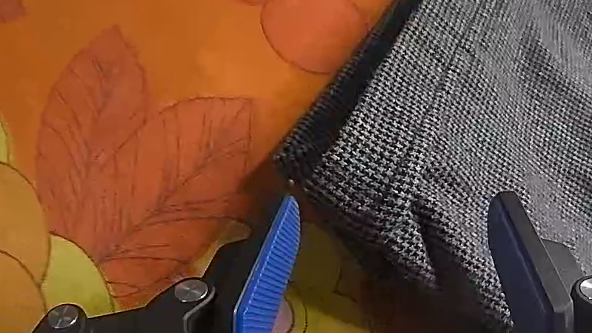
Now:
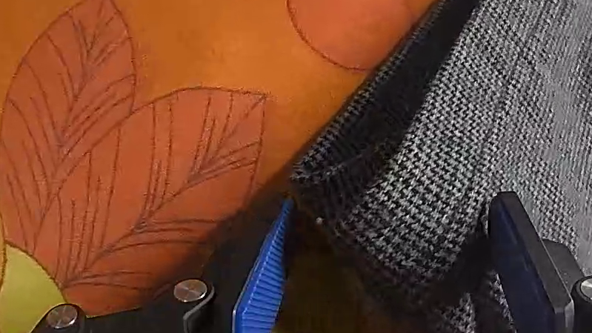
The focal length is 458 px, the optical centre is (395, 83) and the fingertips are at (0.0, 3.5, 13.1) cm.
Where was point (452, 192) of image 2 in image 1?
[394, 151]
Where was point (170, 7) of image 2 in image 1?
[167, 37]
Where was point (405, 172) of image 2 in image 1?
[353, 138]
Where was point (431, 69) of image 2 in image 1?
[375, 63]
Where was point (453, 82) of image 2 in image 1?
[394, 71]
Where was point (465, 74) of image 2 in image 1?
[405, 64]
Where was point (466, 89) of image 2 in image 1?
[406, 75]
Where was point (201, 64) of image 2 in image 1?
[196, 80]
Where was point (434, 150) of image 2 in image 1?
[377, 121]
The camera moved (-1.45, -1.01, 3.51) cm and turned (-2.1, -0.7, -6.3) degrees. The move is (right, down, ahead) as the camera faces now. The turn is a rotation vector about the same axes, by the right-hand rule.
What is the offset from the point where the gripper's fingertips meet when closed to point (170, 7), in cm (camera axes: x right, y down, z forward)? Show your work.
In image 1: (167, 37)
Lens distortion: large, but it has little effect on this depth
With the camera's turn undone = (167, 37) rotated by (2.1, 0.7, 6.3) degrees = (180, -4)
Disparity in y = -4 - 7 = -11 px
Pixels from centre = -4 - 83 = -87 px
Depth = (focal length * move down - pixels from centre * move ahead) / disparity = (458 * (-1.01) - (-87) * 3.51) / (-11) = (-462.58 - (-305.37)) / (-11) = -157.21 / (-11) = 14.3 cm
Right of the camera ≈ -7.8 cm
Down from the camera ≈ -2.7 cm
From the fingertips = (right, down, depth) - fingertips = (-7.8, -2.7, 14.3) - (0.0, 3.5, 13.1) = (-7.8, -6.2, 1.2) cm
Between the fingers? no
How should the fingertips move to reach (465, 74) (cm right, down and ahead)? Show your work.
In image 1: (405, 64)
Lens distortion: small
With the camera's turn undone = (405, 64) rotated by (2.1, 0.7, 6.3) degrees = (414, 49)
Disparity in x = 414 - 465 = -51 px
Pixels from centre = 414 - 395 = 19 px
Depth = (focal length * move right - pixels from centre * move ahead) / disparity = (458 * (-1.45) - 19 * 3.51) / (-51) = (-664.1 - 66.69) / (-51) = -730.79 / (-51) = 14.3 cm
Right of the camera = (x - centre x) * depth / focal length = (465 - 395) * 14.3 / 458 = 2.2 cm
Down from the camera = (y - centre y) * depth / focal length = (74 - 83) * 14.3 / 458 = -0.3 cm
From the fingertips = (right, down, depth) - fingertips = (2.2, -0.3, 14.3) - (0.0, 3.5, 13.1) = (2.2, -3.8, 1.2) cm
Between the fingers? no
